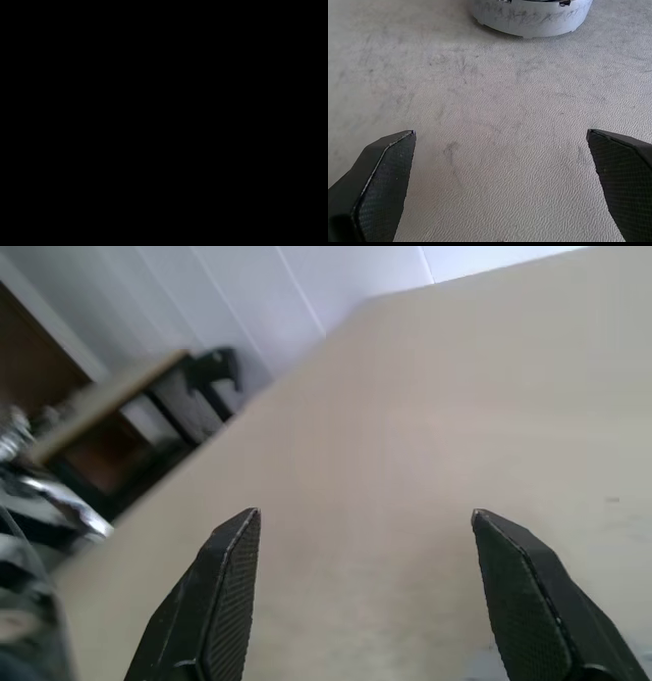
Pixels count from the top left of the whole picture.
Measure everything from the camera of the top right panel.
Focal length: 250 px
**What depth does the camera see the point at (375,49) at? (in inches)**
6.3 in.

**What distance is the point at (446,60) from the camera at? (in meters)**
0.158 m.

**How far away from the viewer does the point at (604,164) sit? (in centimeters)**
I'd estimate 9.2 cm.

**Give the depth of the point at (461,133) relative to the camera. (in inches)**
I'd estimate 4.9 in.

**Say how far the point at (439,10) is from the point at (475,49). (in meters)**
approx 0.056 m

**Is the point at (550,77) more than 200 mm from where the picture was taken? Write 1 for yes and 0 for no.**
0

